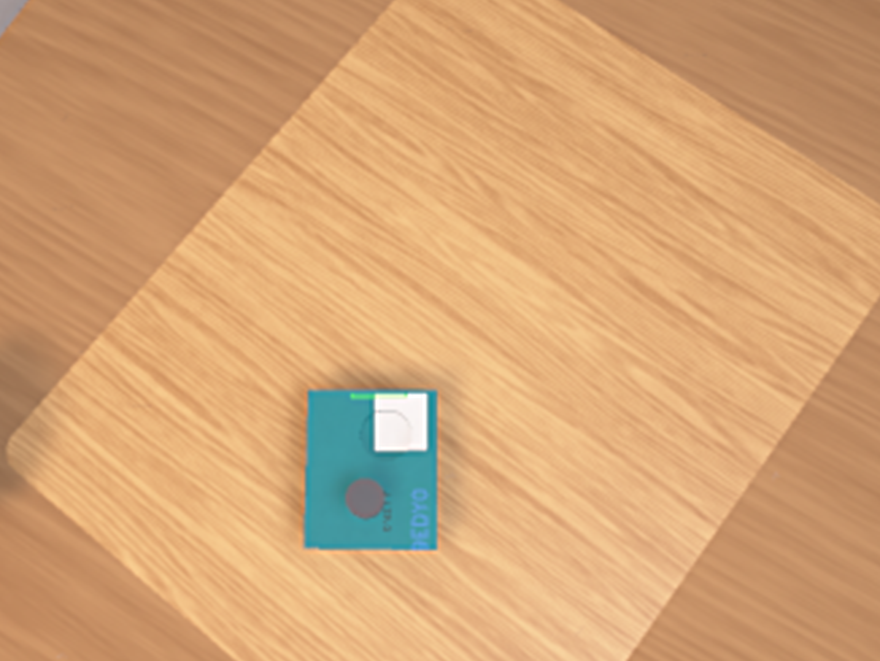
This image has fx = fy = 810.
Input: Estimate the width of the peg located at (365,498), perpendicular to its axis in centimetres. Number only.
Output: 2
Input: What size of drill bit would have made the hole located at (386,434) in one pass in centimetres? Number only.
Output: 3
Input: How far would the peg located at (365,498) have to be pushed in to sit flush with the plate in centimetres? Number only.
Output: 1
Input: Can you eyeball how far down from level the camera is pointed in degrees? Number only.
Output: 74
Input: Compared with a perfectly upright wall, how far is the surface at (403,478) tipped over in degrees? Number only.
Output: 90
